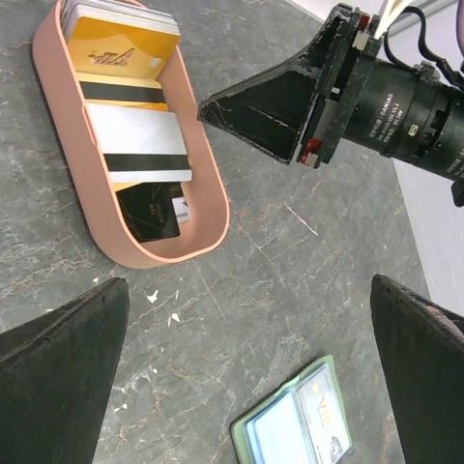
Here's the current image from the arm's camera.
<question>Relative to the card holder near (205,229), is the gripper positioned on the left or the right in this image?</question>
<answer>Right.</answer>
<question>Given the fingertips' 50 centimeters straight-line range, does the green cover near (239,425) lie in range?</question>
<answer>Yes.</answer>
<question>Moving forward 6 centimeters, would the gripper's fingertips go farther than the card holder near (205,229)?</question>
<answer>No.</answer>
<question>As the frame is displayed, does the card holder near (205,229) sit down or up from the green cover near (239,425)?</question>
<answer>Up.</answer>
